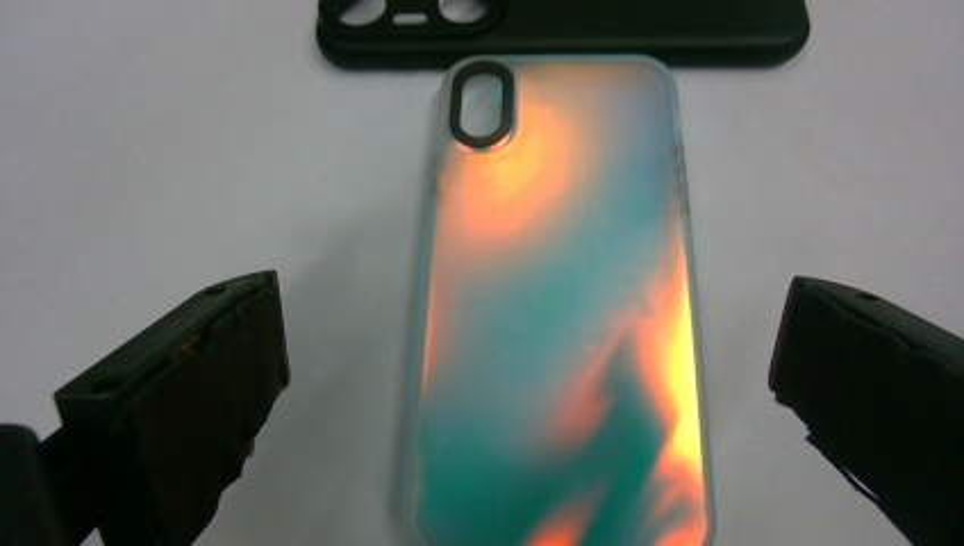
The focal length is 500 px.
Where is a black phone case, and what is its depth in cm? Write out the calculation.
Location: (694, 32)
Edge pixels: (317, 34), (808, 34)
Apparent size = 808 - 317 = 491 px
True size ~ 16.2 cm
Distance from the camera = focal length * true size / apparent size = 500 * 16.2 / 491 = 16.5 cm
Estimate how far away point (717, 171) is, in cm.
15.5
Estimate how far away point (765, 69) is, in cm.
16.6
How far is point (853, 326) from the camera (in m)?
0.065
